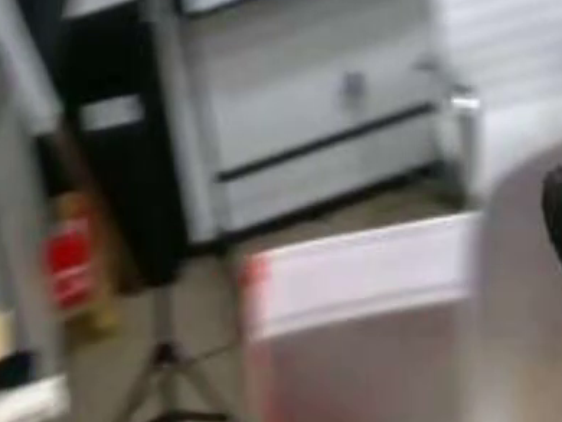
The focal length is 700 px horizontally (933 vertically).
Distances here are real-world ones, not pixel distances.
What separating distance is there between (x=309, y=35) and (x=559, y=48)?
96.0cm

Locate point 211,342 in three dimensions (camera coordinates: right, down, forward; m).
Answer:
(-0.244, 0.329, 2.374)

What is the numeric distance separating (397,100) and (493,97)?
900 mm

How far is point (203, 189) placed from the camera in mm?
2739

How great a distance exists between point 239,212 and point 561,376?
2.435m

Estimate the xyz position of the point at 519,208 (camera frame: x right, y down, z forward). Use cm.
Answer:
(11.5, -0.2, 36.0)

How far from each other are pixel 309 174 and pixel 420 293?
8.119ft

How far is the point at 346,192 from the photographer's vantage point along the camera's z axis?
9.396ft

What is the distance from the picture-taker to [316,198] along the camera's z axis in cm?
284.6

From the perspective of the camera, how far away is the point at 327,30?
266.5 centimetres

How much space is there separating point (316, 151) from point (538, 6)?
104.3 cm

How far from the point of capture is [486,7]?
1.917m

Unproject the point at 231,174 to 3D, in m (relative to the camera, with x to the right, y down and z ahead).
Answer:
(-0.203, -0.109, 2.734)

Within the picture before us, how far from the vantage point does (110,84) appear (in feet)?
8.281

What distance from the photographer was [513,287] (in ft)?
1.202

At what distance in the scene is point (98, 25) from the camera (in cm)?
245.5

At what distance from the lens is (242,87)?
104.15 inches
